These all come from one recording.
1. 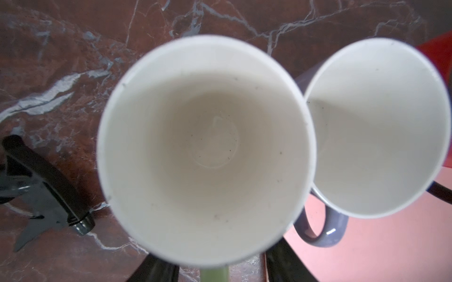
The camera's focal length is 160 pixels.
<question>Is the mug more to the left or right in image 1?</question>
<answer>Right.</answer>
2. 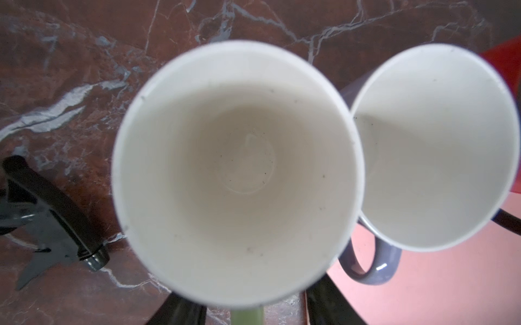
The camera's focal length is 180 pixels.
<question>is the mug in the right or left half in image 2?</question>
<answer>Right.</answer>
